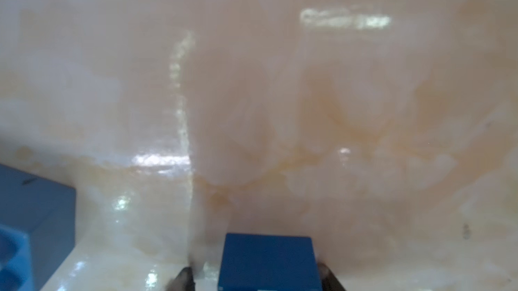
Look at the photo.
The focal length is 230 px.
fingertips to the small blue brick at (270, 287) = 2.8 cm.
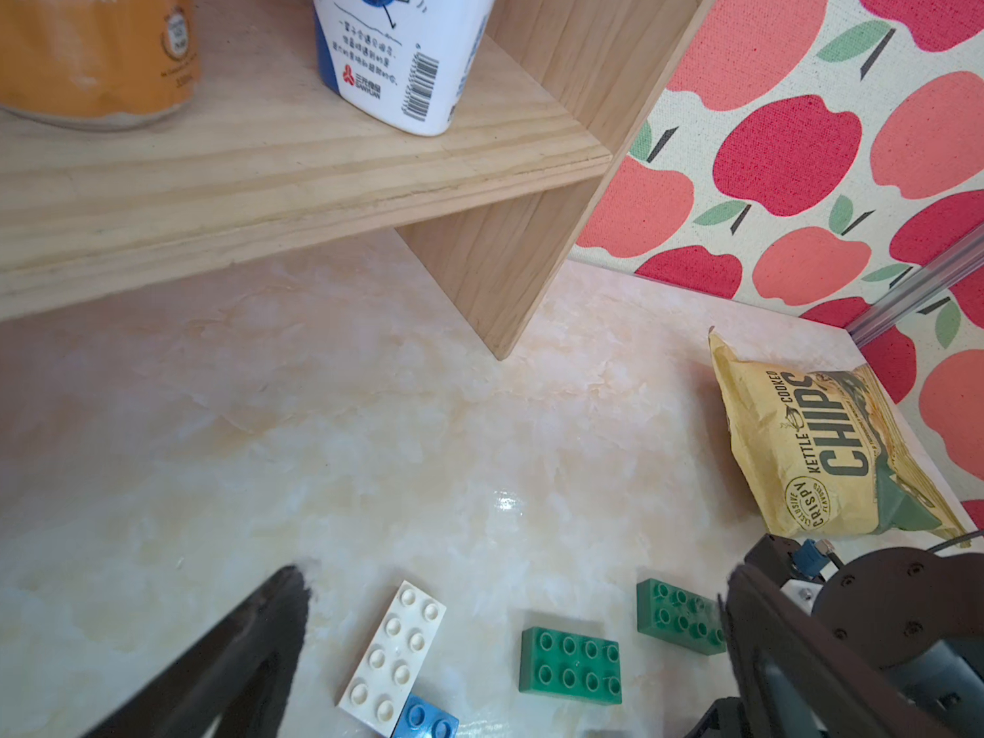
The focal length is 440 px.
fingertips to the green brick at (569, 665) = 23.7 cm.
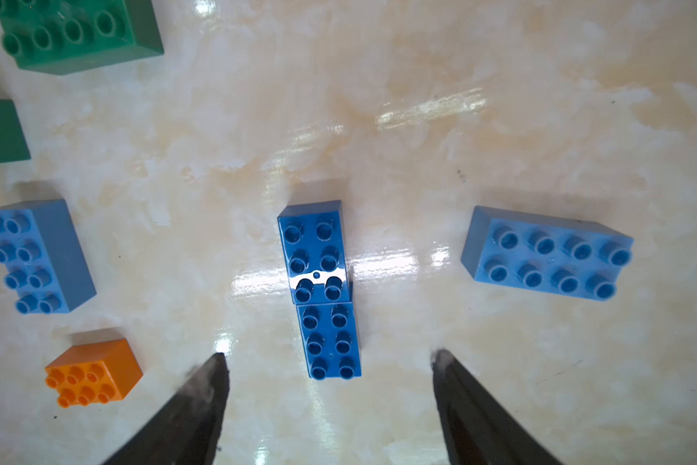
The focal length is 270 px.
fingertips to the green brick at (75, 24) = 17.7 cm.
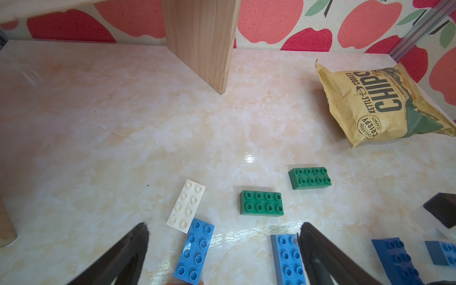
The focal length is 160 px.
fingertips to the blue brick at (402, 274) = 30.2 cm.
